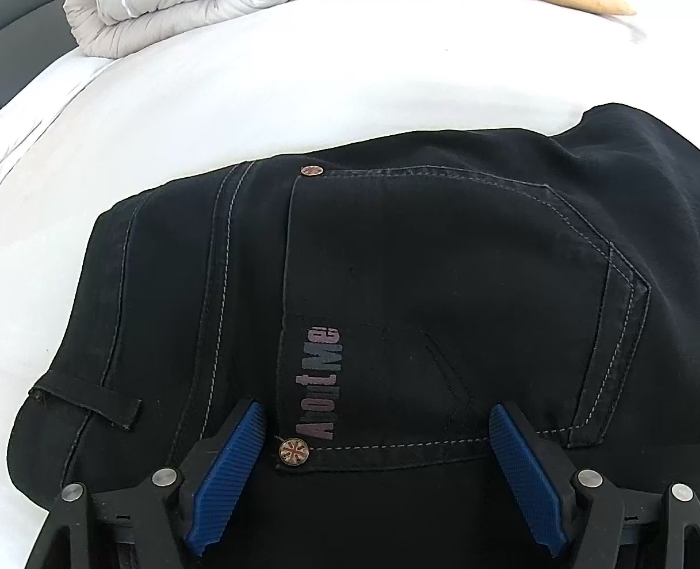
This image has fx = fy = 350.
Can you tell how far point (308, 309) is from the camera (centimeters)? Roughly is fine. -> 12 cm.
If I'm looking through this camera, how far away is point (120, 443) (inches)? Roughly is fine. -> 4 in.
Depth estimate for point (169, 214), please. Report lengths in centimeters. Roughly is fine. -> 15 cm.
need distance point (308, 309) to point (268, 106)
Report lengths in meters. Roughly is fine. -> 0.23 m.
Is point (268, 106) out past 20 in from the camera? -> No.
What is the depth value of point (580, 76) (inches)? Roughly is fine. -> 11 in.
